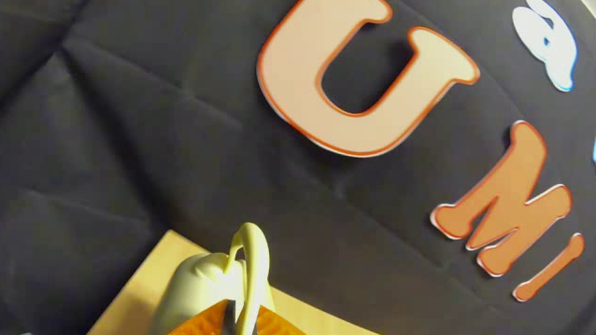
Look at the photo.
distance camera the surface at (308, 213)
58.8 cm.

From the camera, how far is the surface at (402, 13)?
41.3 cm.

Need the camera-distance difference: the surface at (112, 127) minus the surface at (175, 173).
-7.2 cm.

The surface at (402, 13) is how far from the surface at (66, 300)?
105.6 cm.

